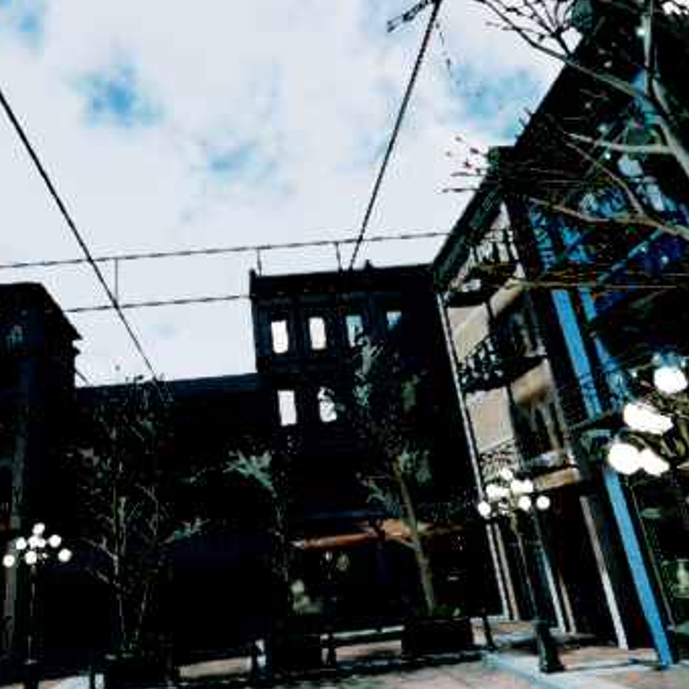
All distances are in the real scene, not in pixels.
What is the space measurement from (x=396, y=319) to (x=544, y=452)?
11.1m

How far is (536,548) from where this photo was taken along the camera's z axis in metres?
20.3

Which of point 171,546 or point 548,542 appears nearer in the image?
point 548,542

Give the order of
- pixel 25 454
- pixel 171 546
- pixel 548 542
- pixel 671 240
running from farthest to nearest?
pixel 171 546 > pixel 25 454 > pixel 548 542 > pixel 671 240

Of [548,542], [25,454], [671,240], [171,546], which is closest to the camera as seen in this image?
[671,240]

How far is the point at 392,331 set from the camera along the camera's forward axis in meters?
28.2

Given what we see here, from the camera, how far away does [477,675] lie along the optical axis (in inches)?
582

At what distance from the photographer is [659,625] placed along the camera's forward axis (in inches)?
539

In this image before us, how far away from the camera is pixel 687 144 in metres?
6.13

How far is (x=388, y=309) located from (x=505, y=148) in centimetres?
1271

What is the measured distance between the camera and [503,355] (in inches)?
801

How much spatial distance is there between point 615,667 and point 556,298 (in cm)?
739

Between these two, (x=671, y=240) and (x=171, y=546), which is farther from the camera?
(x=171, y=546)

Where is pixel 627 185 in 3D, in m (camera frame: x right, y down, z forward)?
(2.32, -1.38, 5.60)

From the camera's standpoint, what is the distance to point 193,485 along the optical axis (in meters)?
24.3

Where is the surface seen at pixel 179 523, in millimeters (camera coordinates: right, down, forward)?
(-6102, 6260, 23841)

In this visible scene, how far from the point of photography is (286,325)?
90.7ft

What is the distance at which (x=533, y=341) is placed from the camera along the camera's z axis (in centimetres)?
1840

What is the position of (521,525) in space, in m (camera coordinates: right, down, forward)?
(3.48, 3.54, 14.36)

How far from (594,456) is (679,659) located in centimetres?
368

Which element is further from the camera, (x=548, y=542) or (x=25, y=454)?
(x=25, y=454)

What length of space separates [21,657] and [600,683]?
16884mm

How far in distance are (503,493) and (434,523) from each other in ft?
15.9
